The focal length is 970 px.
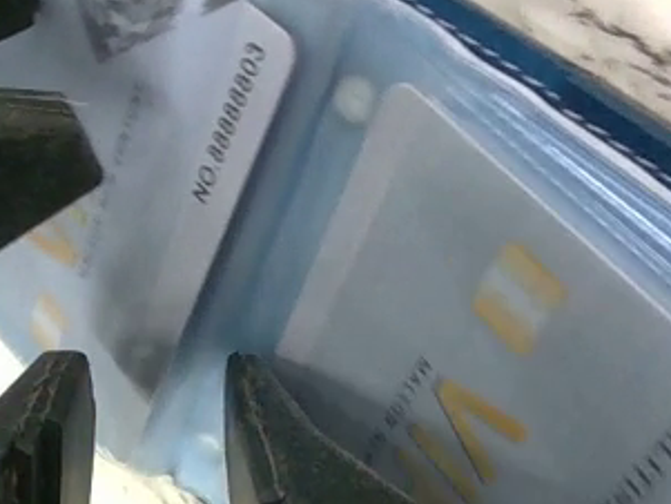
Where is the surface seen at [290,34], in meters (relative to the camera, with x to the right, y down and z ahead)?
(-0.006, -0.026, 0.117)

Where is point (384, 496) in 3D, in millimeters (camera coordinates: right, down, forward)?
(4, 22, 90)

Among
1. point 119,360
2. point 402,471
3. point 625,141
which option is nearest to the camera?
point 625,141

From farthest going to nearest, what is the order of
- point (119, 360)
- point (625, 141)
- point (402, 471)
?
point (119, 360), point (402, 471), point (625, 141)

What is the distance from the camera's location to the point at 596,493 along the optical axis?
113 mm

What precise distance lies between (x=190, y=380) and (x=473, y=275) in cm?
5.5

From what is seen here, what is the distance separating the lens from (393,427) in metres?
0.129

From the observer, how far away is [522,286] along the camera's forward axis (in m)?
0.112

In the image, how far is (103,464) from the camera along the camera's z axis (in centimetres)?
19.5

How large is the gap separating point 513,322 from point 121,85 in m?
0.062

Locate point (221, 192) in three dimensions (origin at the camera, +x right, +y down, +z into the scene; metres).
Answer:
(-0.016, -0.008, 0.129)

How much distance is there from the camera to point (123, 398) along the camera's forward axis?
0.523ft

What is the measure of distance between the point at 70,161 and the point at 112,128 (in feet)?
0.075

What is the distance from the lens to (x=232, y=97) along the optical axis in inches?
4.83

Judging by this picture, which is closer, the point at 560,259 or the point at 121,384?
the point at 560,259

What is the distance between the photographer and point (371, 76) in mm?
118

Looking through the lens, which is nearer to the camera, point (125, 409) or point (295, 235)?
point (295, 235)

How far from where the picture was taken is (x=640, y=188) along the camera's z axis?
0.342 ft

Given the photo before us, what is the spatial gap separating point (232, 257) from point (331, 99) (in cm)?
2.8

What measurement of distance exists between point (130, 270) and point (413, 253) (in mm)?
49

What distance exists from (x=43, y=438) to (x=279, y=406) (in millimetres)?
28

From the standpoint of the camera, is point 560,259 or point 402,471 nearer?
point 560,259

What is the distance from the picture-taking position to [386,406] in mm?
129
